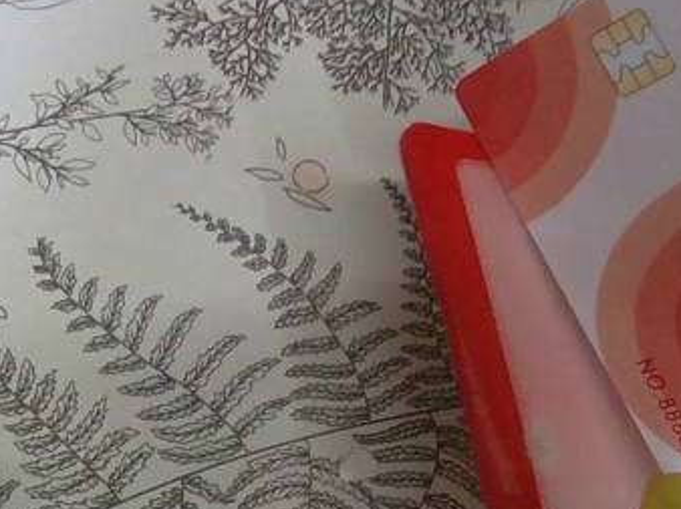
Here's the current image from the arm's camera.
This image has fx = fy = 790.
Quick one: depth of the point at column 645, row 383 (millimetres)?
135 millimetres

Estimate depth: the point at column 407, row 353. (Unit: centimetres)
15.9 centimetres

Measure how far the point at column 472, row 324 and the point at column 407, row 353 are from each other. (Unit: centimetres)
4.0 centimetres

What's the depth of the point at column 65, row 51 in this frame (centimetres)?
15.7 centimetres

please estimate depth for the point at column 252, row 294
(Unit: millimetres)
154 millimetres

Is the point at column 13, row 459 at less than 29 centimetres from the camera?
yes

